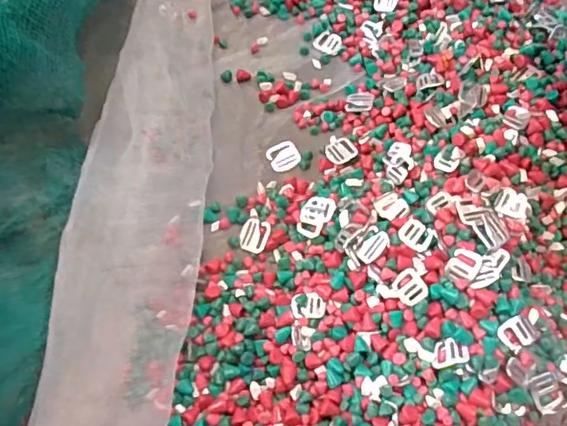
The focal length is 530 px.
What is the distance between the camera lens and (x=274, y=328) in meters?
0.521

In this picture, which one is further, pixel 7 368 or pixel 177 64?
pixel 177 64

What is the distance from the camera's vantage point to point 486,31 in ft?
1.984

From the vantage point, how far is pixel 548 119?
0.546m

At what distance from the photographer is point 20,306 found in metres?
0.559

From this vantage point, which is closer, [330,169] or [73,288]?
[73,288]

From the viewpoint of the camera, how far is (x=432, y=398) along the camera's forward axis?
1.489ft

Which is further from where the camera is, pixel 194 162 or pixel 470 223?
pixel 194 162

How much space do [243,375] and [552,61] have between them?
1.601ft

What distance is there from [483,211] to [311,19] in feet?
1.133

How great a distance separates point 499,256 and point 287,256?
21.0 cm

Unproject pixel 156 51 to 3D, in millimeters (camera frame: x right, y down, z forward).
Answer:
(-139, -179, 606)

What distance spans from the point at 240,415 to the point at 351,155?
29.1cm

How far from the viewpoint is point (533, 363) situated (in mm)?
445

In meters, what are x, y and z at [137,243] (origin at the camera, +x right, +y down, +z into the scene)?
(-0.133, 0.028, 0.515)

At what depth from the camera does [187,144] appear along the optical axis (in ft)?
1.820

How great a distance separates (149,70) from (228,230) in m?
0.196

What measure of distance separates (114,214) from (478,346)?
1.150ft

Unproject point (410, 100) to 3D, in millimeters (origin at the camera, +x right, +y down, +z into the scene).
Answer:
(148, -131, 610)

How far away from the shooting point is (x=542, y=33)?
0.612 m

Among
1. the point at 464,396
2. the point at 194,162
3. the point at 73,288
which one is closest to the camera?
the point at 464,396

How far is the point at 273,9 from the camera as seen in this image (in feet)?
2.283

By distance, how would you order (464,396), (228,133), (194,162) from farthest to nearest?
1. (228,133)
2. (194,162)
3. (464,396)
